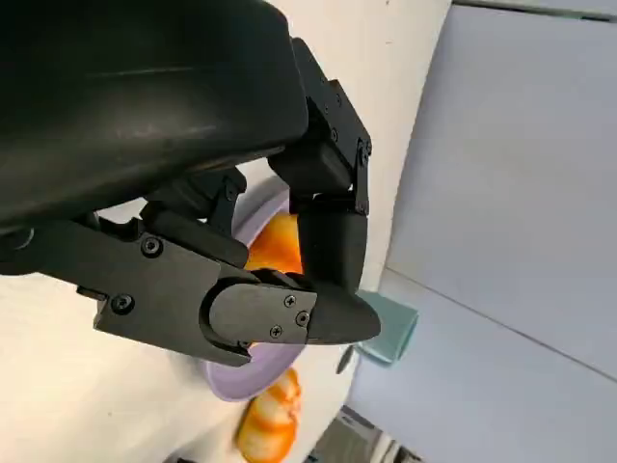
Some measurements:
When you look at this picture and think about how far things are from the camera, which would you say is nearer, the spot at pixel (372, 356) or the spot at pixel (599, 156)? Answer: The spot at pixel (599, 156)
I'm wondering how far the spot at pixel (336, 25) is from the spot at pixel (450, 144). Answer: About 29.7 centimetres
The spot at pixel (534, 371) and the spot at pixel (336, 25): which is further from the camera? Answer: The spot at pixel (534, 371)
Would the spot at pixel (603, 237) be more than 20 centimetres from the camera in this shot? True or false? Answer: True
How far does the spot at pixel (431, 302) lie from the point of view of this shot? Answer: About 62.7 centimetres
